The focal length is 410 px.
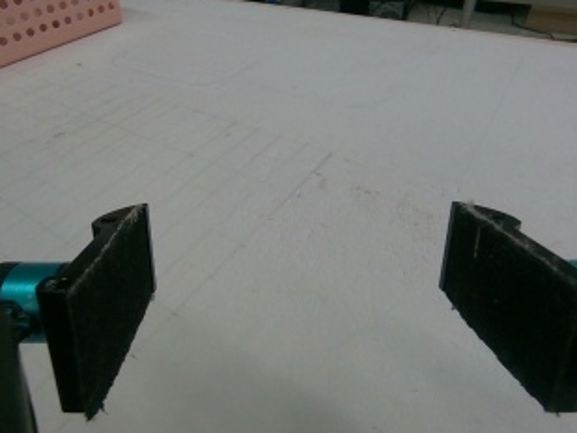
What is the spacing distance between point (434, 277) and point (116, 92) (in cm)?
29.3

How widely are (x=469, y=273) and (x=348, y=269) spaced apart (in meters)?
0.095

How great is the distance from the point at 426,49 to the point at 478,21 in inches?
89.32

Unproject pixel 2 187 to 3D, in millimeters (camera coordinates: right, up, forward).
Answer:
(-180, 18, 239)

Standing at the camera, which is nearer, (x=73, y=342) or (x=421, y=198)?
(x=73, y=342)

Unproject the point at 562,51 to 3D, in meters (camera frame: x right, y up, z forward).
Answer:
(0.240, 0.145, 0.374)

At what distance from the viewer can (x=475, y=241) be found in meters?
0.093

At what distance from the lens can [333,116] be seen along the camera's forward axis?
0.295 m

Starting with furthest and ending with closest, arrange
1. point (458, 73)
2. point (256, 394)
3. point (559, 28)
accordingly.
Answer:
point (559, 28)
point (458, 73)
point (256, 394)

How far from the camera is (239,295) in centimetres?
17.8

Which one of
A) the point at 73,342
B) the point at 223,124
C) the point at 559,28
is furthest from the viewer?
the point at 559,28

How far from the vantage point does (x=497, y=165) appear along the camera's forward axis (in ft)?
0.814

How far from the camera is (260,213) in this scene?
21.8cm

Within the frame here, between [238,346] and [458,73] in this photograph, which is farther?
[458,73]

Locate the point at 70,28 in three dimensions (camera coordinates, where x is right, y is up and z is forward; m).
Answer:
(-0.245, 0.211, 0.431)

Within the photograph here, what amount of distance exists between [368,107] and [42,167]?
232 millimetres

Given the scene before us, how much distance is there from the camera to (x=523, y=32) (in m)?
2.145

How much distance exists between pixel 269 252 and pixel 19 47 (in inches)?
15.21

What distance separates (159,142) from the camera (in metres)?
0.273

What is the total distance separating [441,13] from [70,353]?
2535 millimetres

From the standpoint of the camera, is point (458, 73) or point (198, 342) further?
point (458, 73)

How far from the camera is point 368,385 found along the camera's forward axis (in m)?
0.149

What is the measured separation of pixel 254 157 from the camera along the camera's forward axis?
0.257 m
